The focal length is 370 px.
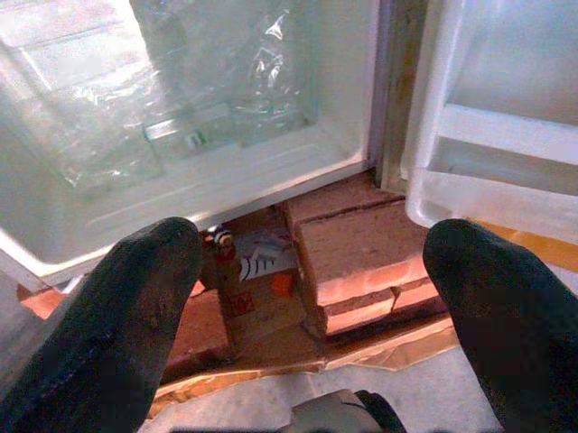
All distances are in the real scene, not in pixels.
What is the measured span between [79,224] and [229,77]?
0.237m

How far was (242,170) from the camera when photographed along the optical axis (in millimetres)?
446

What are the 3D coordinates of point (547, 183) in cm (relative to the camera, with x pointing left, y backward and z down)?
(-17.7, -25.2, -2.2)

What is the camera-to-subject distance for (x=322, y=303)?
43.9 centimetres

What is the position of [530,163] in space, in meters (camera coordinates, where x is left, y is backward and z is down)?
(-0.163, -0.250, -0.036)

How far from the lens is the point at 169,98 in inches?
16.11

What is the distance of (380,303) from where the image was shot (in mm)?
463

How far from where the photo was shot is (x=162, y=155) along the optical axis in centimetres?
45.5

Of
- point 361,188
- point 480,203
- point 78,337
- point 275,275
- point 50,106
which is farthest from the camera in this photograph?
point 275,275

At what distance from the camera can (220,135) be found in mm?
465

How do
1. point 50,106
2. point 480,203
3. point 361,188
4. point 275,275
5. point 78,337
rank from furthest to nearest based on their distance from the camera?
point 275,275 > point 361,188 > point 50,106 > point 480,203 > point 78,337

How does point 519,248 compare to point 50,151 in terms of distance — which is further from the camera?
point 50,151

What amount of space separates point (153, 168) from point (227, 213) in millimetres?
110

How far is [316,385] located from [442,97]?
1.395 feet

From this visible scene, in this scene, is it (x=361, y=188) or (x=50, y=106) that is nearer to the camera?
(x=50, y=106)

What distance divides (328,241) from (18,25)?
0.358 metres

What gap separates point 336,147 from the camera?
45.6 cm

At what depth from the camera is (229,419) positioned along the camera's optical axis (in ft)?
1.669

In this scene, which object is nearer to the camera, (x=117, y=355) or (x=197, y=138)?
(x=117, y=355)

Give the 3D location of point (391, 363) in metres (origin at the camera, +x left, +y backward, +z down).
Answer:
(-0.143, -0.527, 0.213)

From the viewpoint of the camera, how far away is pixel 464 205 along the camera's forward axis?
29.5 cm

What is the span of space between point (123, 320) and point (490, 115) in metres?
0.254

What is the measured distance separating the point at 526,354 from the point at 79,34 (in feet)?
1.332
